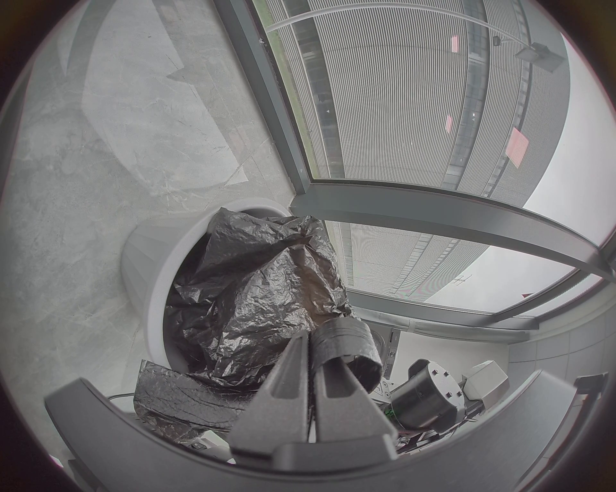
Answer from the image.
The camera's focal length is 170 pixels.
Input: Depth-wise, which is further back, pixel (x=345, y=109) or pixel (x=429, y=314)?
Output: My answer is pixel (x=429, y=314).
Input: Find the distance between pixel (x=193, y=158) and pixel (x=267, y=173). I need it in cm.
Output: They're about 24.7 centimetres apart.
Input: Give the depth of pixel (x=267, y=173) relative to the camera. I need it in cm.
Output: Close to 48.0 centimetres.
Input: Which has more distance from the camera: pixel (x=324, y=127) or pixel (x=193, y=158)?
Output: Pixel (x=324, y=127) is further away.
Input: Checking: how far is pixel (x=257, y=156) from my camera right now? I need it in cm.
Output: The camera is 42.2 centimetres from pixel (x=257, y=156).
